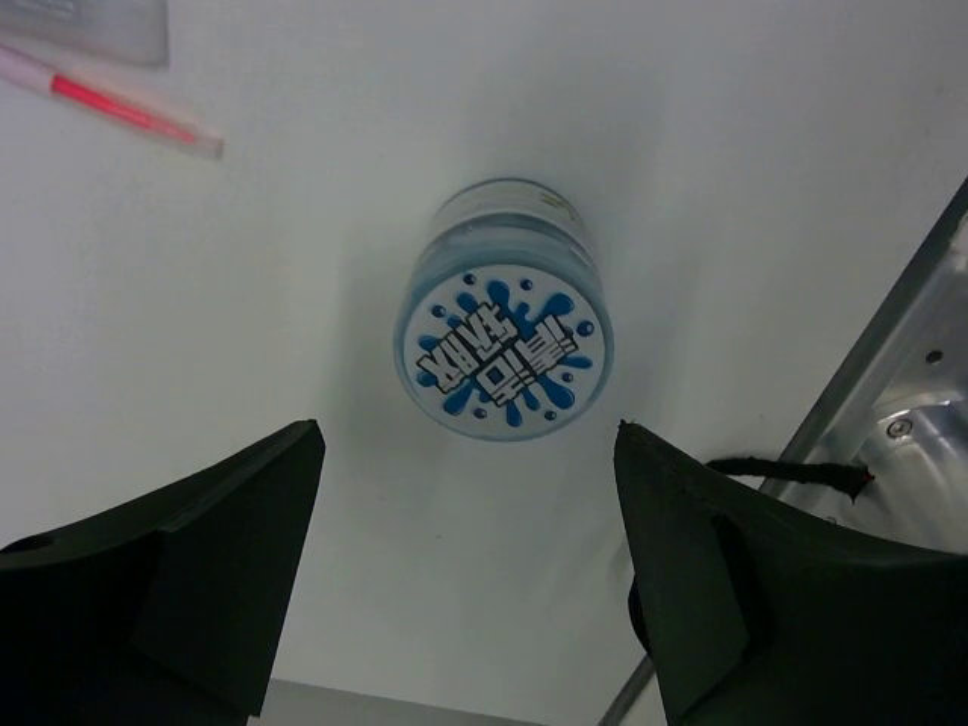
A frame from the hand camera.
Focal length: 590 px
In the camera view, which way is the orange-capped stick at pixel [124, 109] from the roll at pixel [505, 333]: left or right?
left
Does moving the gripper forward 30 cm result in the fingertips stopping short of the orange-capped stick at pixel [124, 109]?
no
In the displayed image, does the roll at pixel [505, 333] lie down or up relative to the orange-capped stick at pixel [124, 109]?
down
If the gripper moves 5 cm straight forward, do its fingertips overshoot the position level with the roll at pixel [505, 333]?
yes
